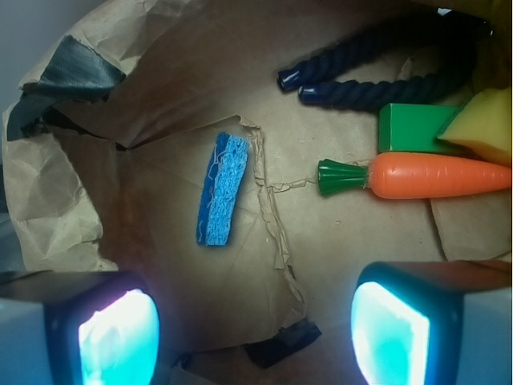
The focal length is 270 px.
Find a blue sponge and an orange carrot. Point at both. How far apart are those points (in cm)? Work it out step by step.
Blue sponge: at (222, 190), depth ≈ 16.0 cm
Orange carrot: at (437, 176), depth ≈ 14.9 cm
Difference in the image plane ≈ 12.7 cm
Depth difference = 16.0 − 14.9 = 1.1 cm
Total distance = √(difference in the image plane² + depth difference²) = √(12.7² + 1.1²) = 12.7 cm
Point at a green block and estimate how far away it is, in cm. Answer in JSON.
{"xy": [413, 129], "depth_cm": 15.5}
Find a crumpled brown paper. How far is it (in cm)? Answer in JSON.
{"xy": [161, 105], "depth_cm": 17.6}
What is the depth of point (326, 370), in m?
0.174
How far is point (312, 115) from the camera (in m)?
0.184
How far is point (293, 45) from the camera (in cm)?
17.2
